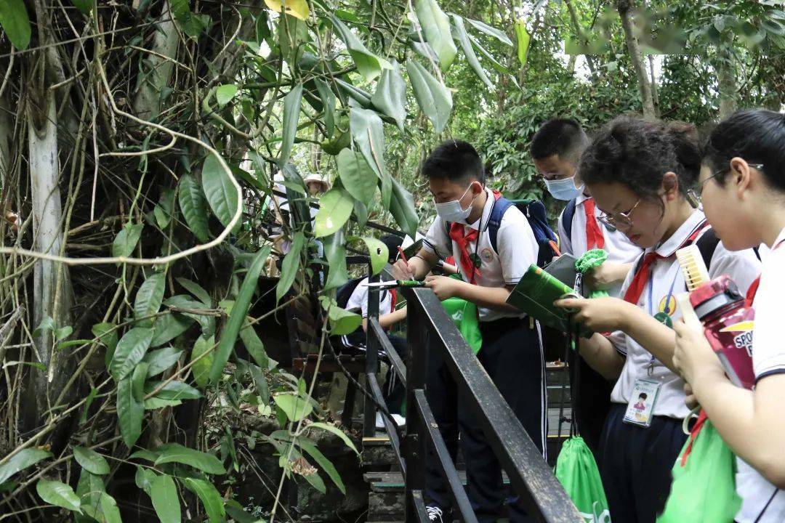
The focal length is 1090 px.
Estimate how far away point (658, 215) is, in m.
2.61
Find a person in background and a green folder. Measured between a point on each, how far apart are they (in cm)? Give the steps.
Person in background: pixel (578, 240), depth ≈ 375.4 cm
Green folder: pixel (543, 299), depth ≈ 264.6 cm
Gap across the image ≈ 31.9 cm
Depth gap = 375.4 − 264.6 = 110.8 cm
Distance = √(gap across the image² + depth gap²) = √(31.9² + 110.8²) = 115.3 cm
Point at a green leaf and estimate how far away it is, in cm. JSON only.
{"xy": [238, 314], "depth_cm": 216.1}
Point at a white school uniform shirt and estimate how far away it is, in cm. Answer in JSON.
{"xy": [660, 291], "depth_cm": 257.5}
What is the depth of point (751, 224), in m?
2.03
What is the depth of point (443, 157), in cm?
364.6
